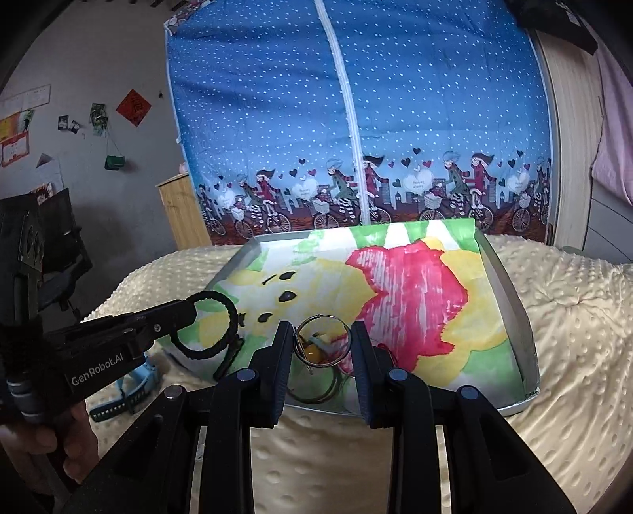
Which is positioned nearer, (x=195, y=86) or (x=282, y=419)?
(x=282, y=419)

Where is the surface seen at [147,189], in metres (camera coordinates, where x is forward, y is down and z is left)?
(1.772, -0.720, 1.584)

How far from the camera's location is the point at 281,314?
10.60 inches

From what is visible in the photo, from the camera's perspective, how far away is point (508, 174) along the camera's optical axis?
0.557 metres

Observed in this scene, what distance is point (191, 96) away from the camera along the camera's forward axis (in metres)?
0.759

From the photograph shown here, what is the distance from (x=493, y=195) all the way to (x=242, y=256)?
2.471 ft

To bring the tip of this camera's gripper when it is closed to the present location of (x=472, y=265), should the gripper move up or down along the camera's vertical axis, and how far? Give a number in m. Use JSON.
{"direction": "up", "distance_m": 0.038}

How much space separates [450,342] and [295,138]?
77.1 centimetres

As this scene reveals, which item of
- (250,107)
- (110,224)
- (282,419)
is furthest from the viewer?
(110,224)

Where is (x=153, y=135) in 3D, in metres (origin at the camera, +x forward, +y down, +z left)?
(1.712, -1.287, 1.607)

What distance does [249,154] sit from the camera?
32.06 inches

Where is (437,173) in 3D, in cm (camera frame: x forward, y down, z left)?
(64.6, -28.7, -36.8)

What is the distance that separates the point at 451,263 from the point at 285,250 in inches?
9.62

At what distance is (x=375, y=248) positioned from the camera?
325mm

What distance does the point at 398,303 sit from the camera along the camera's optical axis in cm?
24.8

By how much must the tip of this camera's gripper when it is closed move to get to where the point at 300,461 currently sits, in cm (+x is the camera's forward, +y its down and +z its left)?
(0.2, 10.1, 1.4)

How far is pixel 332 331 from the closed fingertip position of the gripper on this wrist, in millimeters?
99

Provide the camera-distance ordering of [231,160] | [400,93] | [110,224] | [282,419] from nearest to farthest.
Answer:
[282,419], [400,93], [231,160], [110,224]

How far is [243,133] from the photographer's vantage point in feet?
2.570

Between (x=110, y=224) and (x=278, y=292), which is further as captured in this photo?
(x=110, y=224)

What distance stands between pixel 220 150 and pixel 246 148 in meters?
0.128

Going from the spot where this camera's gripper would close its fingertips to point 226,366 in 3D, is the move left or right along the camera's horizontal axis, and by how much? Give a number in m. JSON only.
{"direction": "left", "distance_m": 0.094}

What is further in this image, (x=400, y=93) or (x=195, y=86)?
(x=195, y=86)

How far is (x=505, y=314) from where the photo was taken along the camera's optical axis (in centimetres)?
18.0

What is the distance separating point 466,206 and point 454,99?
0.346m

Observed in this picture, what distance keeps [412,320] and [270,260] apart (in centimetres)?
23.5

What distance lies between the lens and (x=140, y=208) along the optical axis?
5.695 feet
